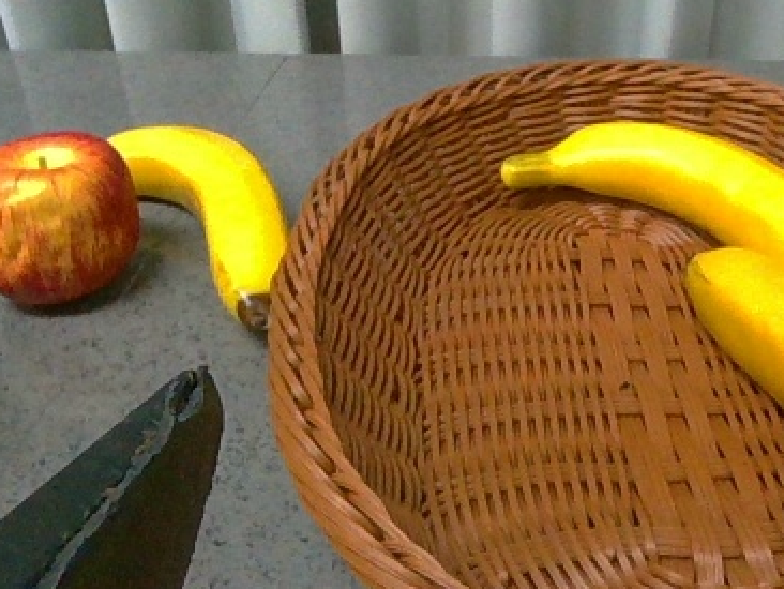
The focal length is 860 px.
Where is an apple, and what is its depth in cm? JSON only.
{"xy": [48, 200], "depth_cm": 33.7}
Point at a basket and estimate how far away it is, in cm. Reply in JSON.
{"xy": [523, 442], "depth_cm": 28.4}
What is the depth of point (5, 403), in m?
0.317
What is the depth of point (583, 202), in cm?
41.0
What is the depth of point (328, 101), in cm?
56.0
